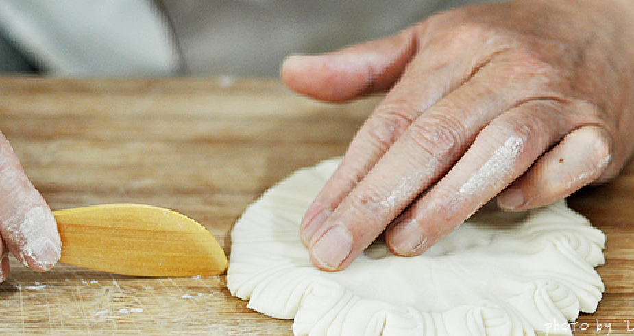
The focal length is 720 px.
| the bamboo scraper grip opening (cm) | 2.9 |
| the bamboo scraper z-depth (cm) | 29.3 |
